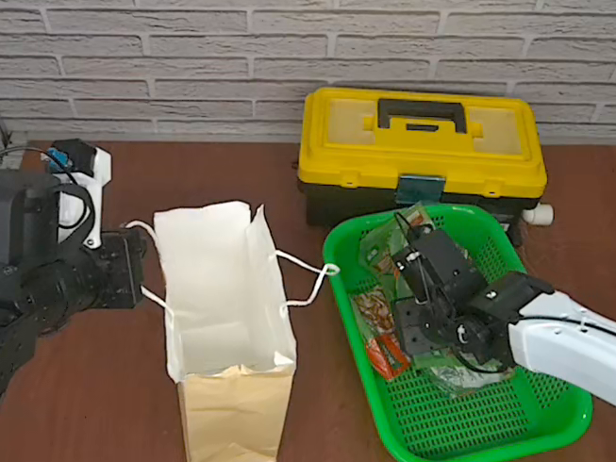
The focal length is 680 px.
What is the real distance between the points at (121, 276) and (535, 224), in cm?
75.8
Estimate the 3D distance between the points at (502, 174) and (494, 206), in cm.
5.0
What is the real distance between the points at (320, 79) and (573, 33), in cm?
41.5
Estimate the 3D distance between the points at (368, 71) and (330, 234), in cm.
32.8
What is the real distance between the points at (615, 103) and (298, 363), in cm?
83.7
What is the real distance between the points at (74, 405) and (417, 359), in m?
0.462
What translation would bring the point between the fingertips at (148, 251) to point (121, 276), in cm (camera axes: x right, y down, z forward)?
-0.2, 1.5, -10.4
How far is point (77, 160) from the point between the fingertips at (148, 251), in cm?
14.0
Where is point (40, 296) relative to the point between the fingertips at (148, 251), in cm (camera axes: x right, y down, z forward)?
-4.4, 2.2, -17.6
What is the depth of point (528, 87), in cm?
118.4
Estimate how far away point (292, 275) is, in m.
0.740
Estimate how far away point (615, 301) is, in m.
1.026
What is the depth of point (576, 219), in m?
1.107
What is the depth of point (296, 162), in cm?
99.3
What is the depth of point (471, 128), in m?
1.011
